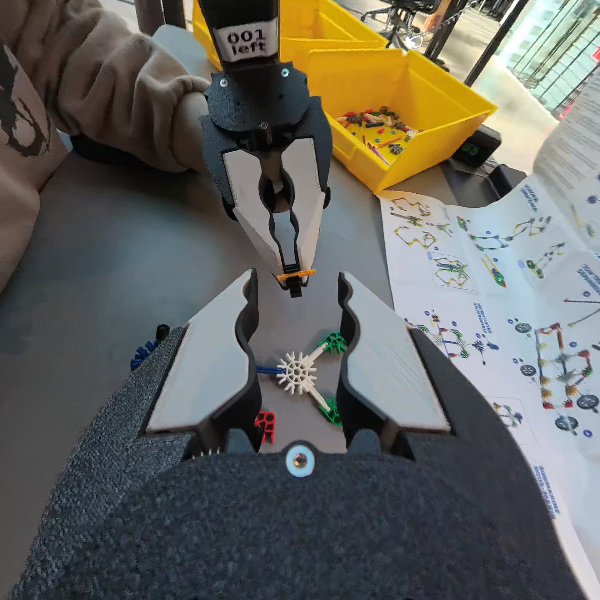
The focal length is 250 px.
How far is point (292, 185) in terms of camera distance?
175mm

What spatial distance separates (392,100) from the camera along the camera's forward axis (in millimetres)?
556

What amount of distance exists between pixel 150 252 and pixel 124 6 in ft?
10.748

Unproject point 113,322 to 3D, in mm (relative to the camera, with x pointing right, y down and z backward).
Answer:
(-163, 20, -219)

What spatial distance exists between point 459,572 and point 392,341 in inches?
2.24

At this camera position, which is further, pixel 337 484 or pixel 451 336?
pixel 451 336

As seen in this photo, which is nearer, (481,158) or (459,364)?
(459,364)

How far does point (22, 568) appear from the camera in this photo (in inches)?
5.67

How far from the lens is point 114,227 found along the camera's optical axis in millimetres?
265

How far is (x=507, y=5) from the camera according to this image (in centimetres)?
435.1

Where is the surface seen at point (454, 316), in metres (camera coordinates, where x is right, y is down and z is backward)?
(0.196, 0.021, -0.320)

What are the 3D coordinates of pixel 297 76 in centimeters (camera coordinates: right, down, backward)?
(-0.2, -15.9, -18.0)

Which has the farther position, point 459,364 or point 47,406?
point 459,364

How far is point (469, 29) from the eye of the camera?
4.101 metres

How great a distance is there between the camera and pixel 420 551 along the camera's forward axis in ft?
0.134

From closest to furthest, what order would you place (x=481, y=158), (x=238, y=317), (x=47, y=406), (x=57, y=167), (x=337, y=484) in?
(x=337, y=484), (x=238, y=317), (x=47, y=406), (x=57, y=167), (x=481, y=158)

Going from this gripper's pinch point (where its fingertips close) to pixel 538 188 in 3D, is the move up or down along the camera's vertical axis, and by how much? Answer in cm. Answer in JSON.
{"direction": "up", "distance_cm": 14.9}

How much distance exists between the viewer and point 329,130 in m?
0.179

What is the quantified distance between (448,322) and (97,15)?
47.3 centimetres

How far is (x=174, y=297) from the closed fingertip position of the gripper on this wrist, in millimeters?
152

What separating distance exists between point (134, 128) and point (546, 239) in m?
0.512

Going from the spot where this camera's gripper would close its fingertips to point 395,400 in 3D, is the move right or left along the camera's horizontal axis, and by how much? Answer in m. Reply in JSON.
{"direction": "right", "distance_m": 0.026}

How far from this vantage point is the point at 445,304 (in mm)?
327

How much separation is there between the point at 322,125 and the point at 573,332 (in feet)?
1.161

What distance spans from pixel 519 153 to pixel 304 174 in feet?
11.734

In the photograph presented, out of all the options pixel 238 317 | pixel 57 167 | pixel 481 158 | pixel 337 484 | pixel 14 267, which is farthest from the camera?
pixel 481 158

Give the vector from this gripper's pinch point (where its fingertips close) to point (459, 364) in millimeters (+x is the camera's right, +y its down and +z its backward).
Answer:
(182, 88, -135)
